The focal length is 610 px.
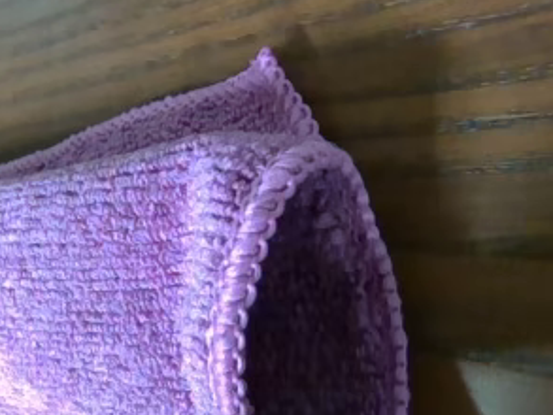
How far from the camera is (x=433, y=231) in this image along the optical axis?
9.8 centimetres

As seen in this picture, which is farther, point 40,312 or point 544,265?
point 40,312

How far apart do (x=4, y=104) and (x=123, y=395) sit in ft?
0.28

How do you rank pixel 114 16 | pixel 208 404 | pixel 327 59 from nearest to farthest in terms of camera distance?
pixel 208 404
pixel 327 59
pixel 114 16

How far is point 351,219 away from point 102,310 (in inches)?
2.08

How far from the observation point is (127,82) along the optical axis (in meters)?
0.13

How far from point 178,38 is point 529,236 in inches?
2.99

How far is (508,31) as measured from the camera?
0.301 feet

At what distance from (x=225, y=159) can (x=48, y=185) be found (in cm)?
4.4

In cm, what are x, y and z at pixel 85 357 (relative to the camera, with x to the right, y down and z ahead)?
(-3.9, 3.1, 12.0)

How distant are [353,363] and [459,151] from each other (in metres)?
0.04

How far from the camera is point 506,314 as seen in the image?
0.302 ft

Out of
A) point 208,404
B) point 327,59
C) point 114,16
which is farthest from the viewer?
point 114,16

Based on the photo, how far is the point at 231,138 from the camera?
0.334ft

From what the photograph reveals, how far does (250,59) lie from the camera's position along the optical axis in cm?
11.5

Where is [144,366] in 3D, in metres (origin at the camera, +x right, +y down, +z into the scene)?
(-0.025, 0.031, 0.114)

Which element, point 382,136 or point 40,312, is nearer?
point 382,136

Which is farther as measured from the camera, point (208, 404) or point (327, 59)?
point (327, 59)

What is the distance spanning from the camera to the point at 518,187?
0.09 metres

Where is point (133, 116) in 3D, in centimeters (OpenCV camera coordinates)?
(-3.0, -1.9, 12.8)

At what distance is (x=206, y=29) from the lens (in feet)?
0.40

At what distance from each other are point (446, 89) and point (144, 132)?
60mm

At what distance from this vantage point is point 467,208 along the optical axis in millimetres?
95
